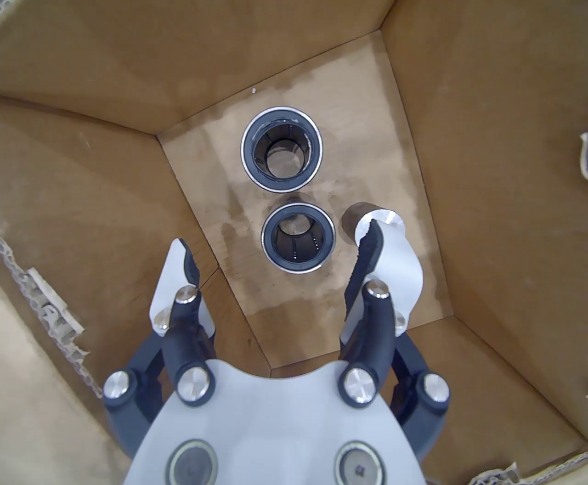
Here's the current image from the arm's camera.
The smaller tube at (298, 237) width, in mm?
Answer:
50 mm
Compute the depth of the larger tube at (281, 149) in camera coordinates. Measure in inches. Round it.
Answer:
8 in
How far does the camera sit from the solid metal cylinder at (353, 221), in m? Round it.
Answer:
0.17 m
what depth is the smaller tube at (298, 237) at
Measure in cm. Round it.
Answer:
21 cm
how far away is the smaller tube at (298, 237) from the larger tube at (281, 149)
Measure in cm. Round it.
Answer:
8 cm
